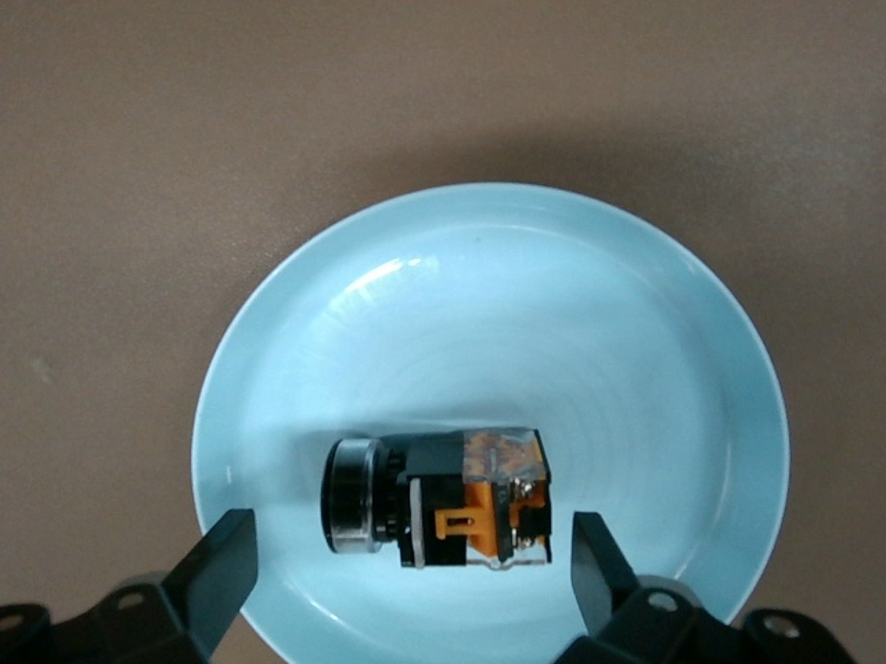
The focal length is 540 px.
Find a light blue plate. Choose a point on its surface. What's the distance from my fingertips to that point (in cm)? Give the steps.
Where the fingertips would meet: at (413, 540), depth ≈ 16.4 cm
Light blue plate: at (465, 305), depth ≈ 16.9 cm
Ahead = object depth - fingertip depth = 16.9 - 16.4 = 0.5 cm
Right of the fingertips ≈ 1.6 cm
Down from the fingertips ≈ -7.3 cm
Straight-line distance = √(ahead² + right² + down²) = √(0.5² + 1.6² + (-7.3)²) = 7.5 cm
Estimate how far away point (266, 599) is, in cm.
18.2
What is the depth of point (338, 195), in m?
0.168
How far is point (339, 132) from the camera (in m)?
0.164
